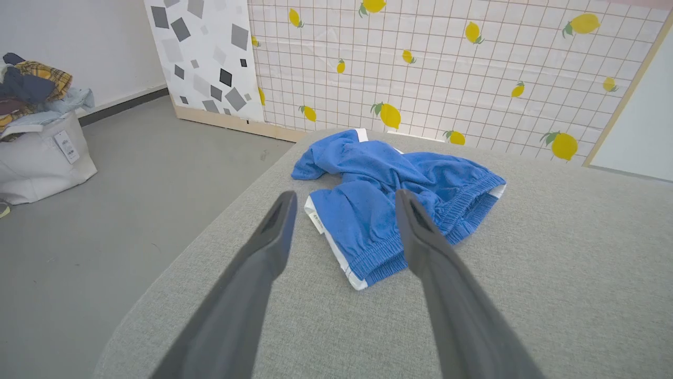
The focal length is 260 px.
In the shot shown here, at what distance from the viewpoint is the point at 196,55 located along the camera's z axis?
1104 millimetres

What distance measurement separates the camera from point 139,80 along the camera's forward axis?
59.72 inches

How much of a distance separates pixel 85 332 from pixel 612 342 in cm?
86.2

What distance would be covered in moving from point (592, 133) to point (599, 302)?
33.14 inches

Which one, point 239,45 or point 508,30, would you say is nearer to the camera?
point 508,30

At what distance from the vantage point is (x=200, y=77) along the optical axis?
1163 millimetres

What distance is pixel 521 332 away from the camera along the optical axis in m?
0.19

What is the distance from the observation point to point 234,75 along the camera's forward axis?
3.600ft

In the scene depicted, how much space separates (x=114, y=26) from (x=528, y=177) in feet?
6.25

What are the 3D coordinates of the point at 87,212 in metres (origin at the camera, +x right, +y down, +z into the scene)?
(-0.815, 0.112, 0.820)

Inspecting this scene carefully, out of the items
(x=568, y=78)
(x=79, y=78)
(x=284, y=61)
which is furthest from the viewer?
(x=79, y=78)

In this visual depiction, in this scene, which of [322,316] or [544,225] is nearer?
[322,316]

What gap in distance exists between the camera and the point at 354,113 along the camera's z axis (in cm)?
101.3

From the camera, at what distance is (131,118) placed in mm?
1423

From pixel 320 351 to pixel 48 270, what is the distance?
890 millimetres

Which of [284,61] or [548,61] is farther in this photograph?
[284,61]

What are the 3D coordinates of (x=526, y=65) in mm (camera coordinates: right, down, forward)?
(571, -339, 743)

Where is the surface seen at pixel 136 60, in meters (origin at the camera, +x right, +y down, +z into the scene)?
(-1.149, -0.691, 1.458)

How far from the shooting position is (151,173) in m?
1.00

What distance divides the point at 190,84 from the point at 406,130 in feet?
3.34

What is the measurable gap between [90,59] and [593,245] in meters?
1.95

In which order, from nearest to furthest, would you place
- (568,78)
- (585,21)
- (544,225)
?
(544,225) → (585,21) → (568,78)

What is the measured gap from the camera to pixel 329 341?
194 millimetres
